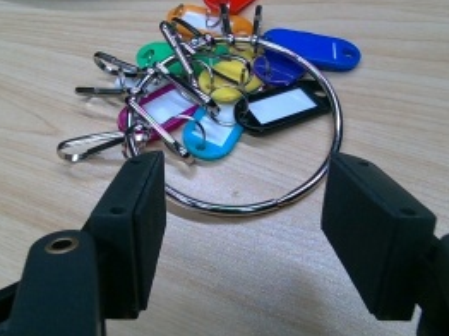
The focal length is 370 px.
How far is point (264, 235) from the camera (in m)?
0.131
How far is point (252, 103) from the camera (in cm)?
15.8
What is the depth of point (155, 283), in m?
0.124
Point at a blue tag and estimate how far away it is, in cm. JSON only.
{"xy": [329, 52], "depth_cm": 17.5}
